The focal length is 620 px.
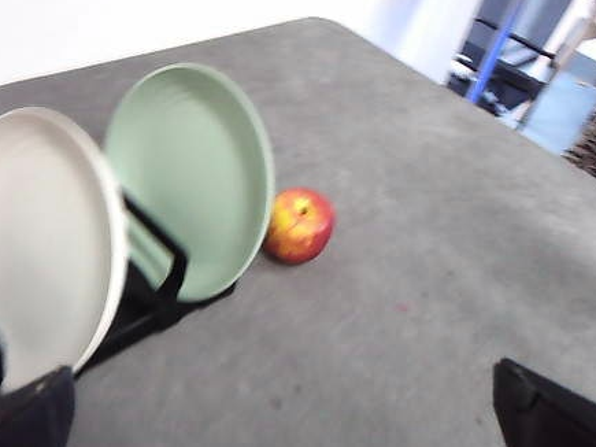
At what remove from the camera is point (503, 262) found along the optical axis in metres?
0.73

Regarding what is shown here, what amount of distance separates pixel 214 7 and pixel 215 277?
22.28 inches

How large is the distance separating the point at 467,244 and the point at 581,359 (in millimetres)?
178

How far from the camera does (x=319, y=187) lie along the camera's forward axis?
29.98 inches

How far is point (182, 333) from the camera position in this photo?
1.805 ft

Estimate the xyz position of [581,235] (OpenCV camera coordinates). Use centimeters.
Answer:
(36.3, 1.6, 81.0)

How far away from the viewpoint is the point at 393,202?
77.0cm

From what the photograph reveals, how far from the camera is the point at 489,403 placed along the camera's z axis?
0.57m

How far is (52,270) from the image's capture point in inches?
18.41

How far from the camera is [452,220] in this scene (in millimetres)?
771

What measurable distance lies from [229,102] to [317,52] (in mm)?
556

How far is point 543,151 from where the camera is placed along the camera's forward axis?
95.4 cm

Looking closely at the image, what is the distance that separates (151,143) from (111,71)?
1.054 ft

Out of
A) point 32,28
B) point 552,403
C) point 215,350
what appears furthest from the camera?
point 32,28

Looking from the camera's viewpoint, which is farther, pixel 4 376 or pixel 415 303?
pixel 415 303

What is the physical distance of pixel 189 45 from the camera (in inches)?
37.55

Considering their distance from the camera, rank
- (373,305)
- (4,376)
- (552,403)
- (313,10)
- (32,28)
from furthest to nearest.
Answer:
1. (313,10)
2. (32,28)
3. (373,305)
4. (4,376)
5. (552,403)

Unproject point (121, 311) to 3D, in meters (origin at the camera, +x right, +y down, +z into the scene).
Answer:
(-0.155, 0.078, 0.541)

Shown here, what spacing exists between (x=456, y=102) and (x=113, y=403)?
0.74 m

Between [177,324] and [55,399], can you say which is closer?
[55,399]

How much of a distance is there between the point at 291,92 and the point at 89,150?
0.51m

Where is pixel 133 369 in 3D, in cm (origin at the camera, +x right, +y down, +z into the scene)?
(-13.7, 12.2, 51.0)
